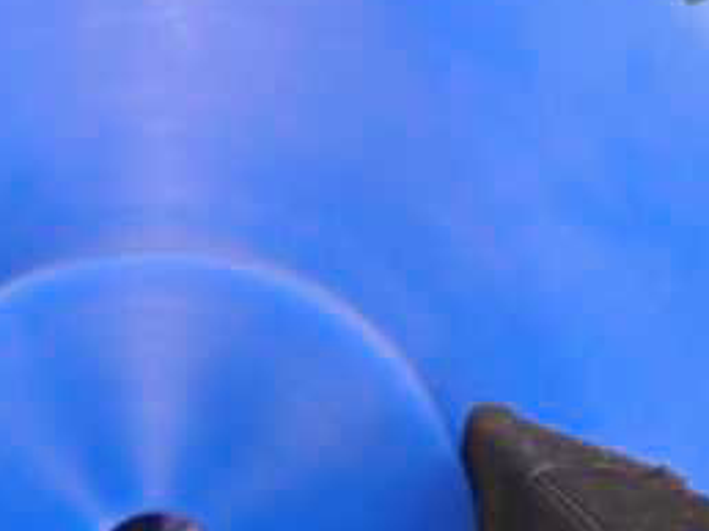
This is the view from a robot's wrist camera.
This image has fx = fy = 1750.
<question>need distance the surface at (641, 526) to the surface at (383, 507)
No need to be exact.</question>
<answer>0.04 meters</answer>
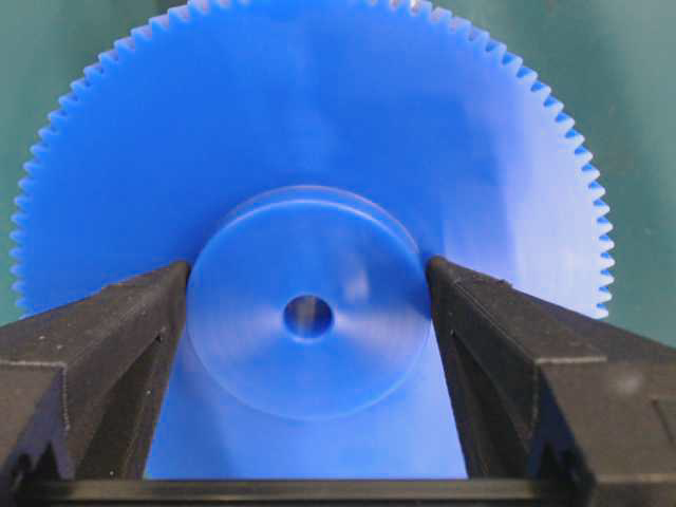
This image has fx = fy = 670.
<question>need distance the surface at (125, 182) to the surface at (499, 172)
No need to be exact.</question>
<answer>0.09 meters</answer>
